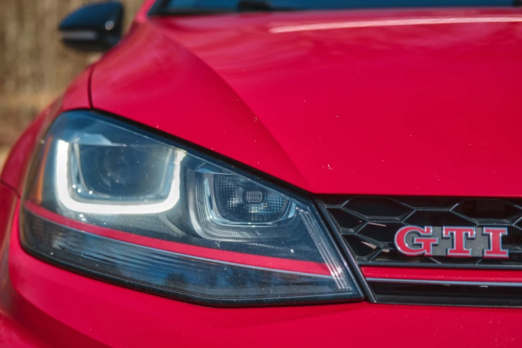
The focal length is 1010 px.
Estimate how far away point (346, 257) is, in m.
1.221
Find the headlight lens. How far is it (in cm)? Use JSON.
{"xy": [173, 221], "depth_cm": 127.1}
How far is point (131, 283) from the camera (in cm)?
124.7
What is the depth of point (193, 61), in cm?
148.4
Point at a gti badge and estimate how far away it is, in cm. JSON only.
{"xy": [451, 242], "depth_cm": 120.9}
